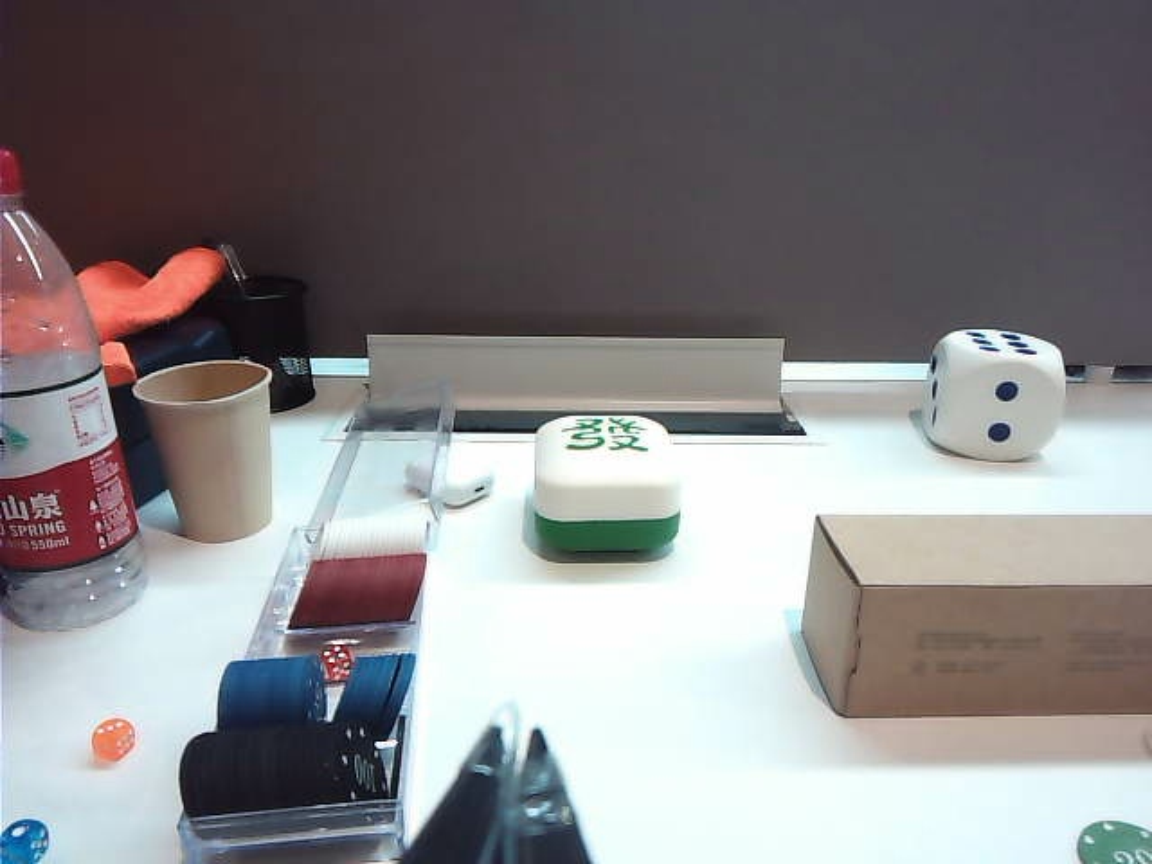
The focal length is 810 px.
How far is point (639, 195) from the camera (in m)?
0.701
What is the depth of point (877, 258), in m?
0.727
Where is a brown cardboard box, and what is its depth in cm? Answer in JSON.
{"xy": [933, 612], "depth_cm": 34.4}
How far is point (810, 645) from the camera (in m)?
0.398
